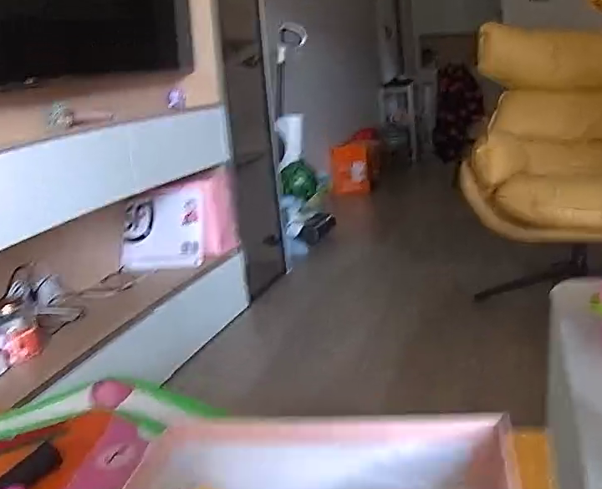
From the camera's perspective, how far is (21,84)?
1.363 metres

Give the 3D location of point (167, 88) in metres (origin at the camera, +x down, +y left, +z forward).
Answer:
(-0.539, 0.456, 2.050)

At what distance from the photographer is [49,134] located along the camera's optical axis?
136.2cm

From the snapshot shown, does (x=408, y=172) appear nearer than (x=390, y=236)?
No

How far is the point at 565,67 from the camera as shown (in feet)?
6.651

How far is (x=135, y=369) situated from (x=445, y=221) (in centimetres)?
201.8

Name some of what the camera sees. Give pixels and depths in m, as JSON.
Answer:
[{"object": "box", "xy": [339, 454], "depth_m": 0.325}]

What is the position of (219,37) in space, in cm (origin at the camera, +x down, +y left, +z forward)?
(-73.2, 29.5, 209.9)

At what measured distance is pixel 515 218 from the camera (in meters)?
1.632

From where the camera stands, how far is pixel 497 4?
517.9cm

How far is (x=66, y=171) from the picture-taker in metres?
1.398

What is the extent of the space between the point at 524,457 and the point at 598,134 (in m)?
1.862

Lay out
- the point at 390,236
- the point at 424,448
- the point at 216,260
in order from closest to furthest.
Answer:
the point at 424,448
the point at 216,260
the point at 390,236

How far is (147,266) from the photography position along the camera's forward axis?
2.019 m

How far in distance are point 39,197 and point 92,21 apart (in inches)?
22.89

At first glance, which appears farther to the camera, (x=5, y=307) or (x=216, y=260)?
(x=216, y=260)

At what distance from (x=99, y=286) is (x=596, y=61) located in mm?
1834

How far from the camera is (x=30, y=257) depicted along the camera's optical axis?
1647 mm
